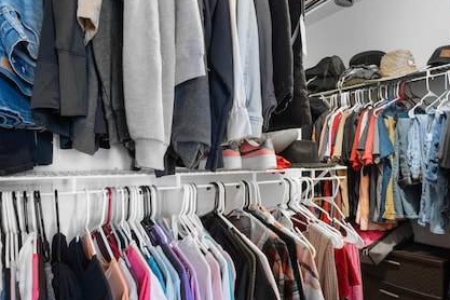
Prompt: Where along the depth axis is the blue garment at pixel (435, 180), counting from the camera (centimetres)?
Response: 169.3 centimetres.

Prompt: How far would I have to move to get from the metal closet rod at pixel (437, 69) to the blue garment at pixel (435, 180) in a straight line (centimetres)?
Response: 57.6 centimetres.

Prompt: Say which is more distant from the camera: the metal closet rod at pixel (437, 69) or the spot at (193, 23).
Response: The metal closet rod at pixel (437, 69).

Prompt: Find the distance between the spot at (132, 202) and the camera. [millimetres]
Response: 998 millimetres.

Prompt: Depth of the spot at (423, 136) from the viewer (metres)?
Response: 1.749 metres.

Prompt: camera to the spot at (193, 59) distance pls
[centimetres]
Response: 77.6 centimetres.

